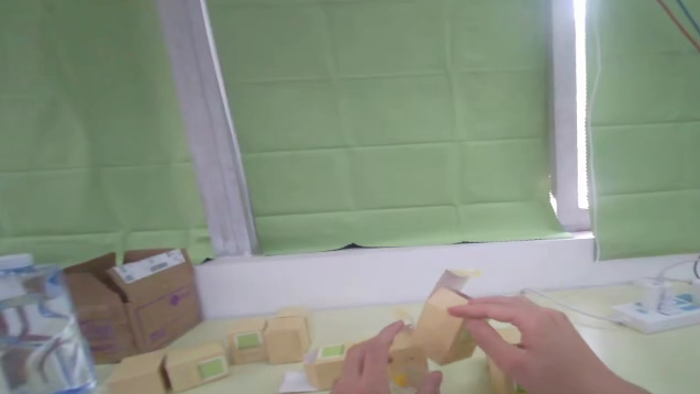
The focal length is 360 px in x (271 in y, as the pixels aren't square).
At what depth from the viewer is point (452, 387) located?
1.348 ft

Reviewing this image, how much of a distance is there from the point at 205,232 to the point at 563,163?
0.867 meters

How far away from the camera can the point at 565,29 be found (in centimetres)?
74.3

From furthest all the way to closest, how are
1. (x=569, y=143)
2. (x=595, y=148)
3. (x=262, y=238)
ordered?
(x=262, y=238) → (x=569, y=143) → (x=595, y=148)

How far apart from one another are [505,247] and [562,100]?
446 millimetres

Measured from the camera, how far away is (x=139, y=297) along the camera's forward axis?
0.628 metres

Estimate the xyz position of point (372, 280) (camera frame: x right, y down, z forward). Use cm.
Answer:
(5.0, 24.4, 76.9)

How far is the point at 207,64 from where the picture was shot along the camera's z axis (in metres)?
0.823

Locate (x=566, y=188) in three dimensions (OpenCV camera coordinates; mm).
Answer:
(495, -28, 755)

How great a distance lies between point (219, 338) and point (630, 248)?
0.798m

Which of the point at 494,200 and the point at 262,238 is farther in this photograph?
the point at 262,238

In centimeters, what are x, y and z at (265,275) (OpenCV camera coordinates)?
(-18.0, 22.9, 80.5)

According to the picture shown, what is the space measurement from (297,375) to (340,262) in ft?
1.091

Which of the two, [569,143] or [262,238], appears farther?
[262,238]

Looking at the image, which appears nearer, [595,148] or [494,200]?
[595,148]

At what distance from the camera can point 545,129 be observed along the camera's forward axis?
2.537 feet

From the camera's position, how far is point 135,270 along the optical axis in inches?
25.84

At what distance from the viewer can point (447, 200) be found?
2.734ft

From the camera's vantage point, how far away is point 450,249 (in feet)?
2.422

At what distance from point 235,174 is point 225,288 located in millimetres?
330

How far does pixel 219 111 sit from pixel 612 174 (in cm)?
83.1

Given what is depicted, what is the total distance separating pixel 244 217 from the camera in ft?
2.781

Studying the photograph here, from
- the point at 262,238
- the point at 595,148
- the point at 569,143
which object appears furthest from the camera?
the point at 262,238
